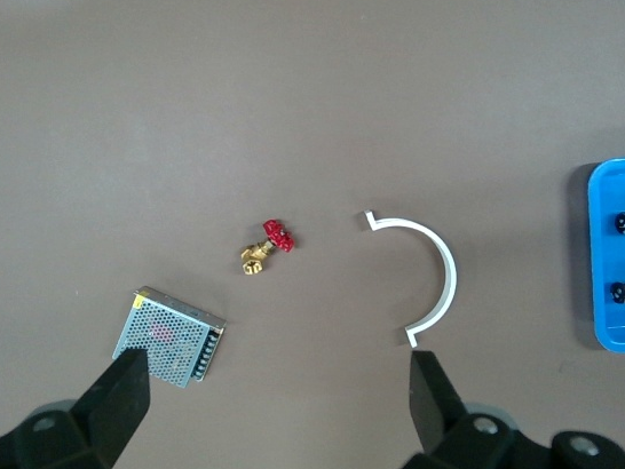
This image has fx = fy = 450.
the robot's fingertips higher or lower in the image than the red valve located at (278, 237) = lower
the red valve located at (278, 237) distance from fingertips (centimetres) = 42.5
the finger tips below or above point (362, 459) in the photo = above
